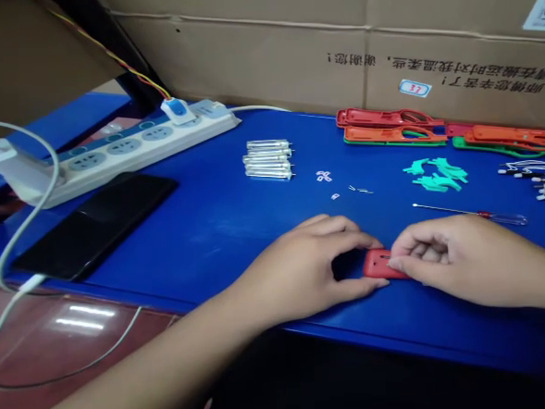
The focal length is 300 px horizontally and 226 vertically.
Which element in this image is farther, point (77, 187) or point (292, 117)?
point (292, 117)

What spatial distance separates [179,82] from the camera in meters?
0.532

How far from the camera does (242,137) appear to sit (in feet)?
1.512

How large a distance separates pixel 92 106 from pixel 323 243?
553 millimetres

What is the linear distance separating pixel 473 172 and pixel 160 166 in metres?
0.423

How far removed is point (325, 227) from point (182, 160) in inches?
10.74

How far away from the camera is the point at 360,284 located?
25.9cm

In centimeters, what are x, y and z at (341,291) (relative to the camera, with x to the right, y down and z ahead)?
(5.8, 9.5, 24.9)

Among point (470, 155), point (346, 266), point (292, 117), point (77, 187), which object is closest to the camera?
point (346, 266)

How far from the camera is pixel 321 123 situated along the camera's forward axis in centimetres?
45.8

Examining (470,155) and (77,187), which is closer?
(470,155)

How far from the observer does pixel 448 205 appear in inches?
12.29

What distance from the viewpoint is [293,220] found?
356 millimetres

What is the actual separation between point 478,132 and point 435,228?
0.269 m

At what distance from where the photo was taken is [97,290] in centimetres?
36.3

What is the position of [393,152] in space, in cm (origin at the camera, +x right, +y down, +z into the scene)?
(16.6, -9.5, 38.3)

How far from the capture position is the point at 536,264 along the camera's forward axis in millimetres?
158

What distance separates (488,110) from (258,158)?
34.4cm

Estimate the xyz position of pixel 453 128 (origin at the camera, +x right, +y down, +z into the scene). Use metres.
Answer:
(0.271, -0.151, 0.389)

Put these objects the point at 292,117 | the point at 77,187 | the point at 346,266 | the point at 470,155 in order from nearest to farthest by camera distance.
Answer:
1. the point at 346,266
2. the point at 470,155
3. the point at 77,187
4. the point at 292,117

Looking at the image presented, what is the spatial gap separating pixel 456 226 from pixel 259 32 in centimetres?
39.8

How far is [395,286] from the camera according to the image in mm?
269
